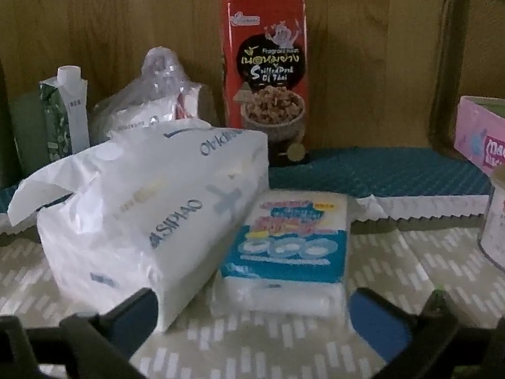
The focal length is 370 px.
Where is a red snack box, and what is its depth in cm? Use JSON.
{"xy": [265, 35], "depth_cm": 34.2}
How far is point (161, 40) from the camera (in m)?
0.44
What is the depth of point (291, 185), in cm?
34.6
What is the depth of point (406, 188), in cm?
33.2
